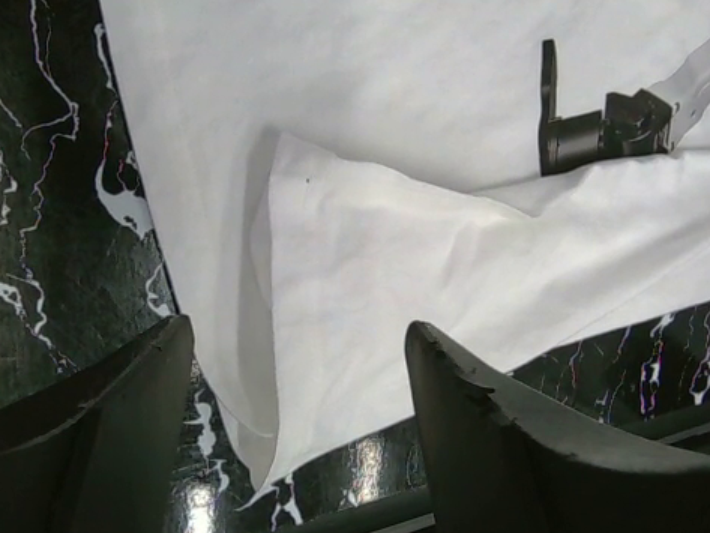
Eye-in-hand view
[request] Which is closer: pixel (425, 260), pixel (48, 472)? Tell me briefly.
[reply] Pixel (48, 472) is closer to the camera.
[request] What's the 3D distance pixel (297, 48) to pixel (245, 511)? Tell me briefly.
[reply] That's roughly 222 mm.
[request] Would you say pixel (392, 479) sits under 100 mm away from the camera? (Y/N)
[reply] N
